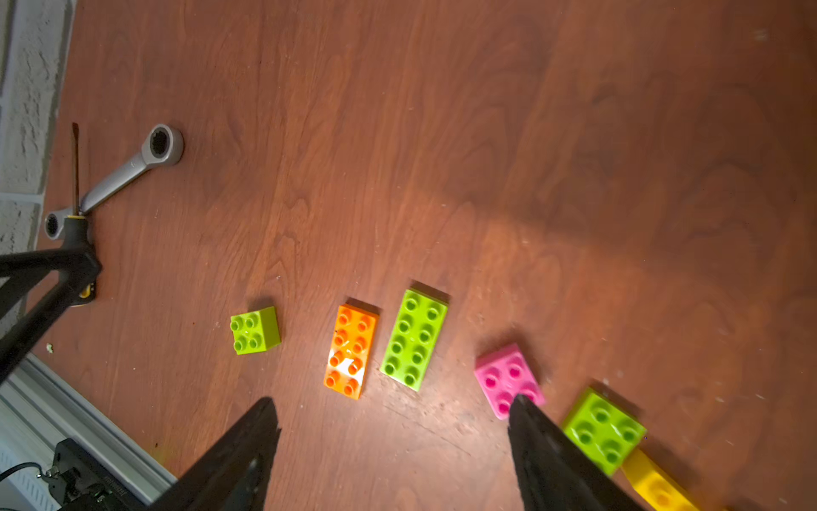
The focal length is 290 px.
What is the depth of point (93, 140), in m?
0.32
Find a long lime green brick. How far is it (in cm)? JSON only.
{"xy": [421, 316], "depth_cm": 20.8}
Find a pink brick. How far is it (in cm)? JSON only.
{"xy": [503, 373], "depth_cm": 18.3}
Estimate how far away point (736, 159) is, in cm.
16.3
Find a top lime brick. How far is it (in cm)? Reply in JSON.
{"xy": [600, 428], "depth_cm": 17.4}
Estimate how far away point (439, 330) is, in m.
0.21
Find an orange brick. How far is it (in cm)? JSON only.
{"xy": [355, 323], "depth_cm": 22.4}
